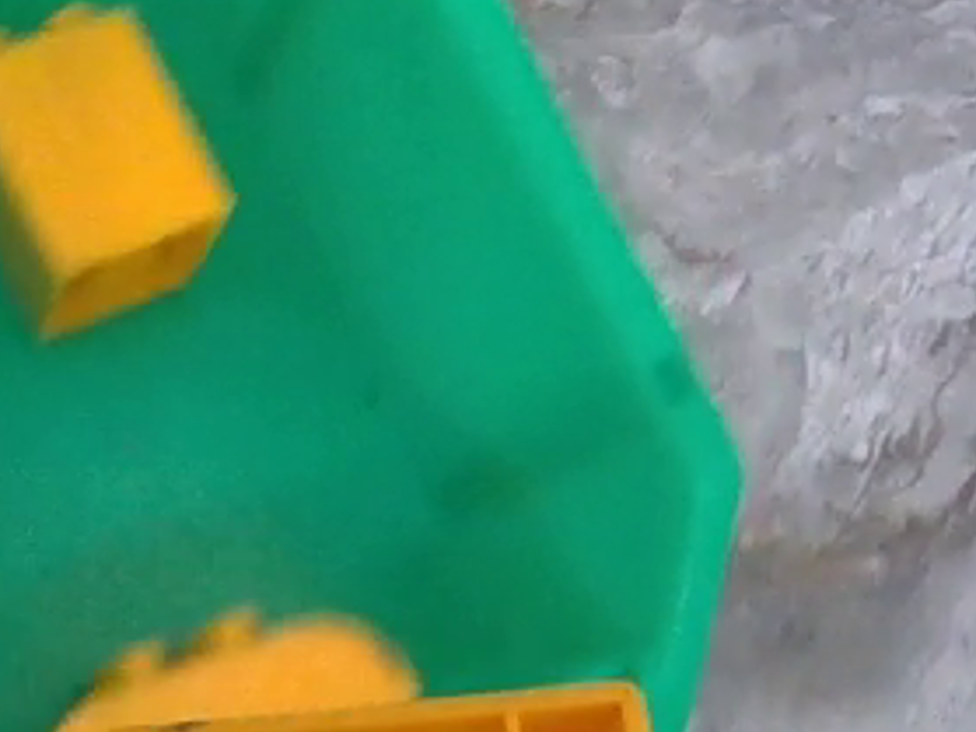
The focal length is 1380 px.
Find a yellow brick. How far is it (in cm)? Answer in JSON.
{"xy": [99, 187], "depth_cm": 21.8}
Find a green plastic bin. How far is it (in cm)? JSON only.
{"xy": [418, 415], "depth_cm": 25.1}
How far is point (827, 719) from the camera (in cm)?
28.6
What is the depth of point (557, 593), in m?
0.23
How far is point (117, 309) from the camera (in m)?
0.25
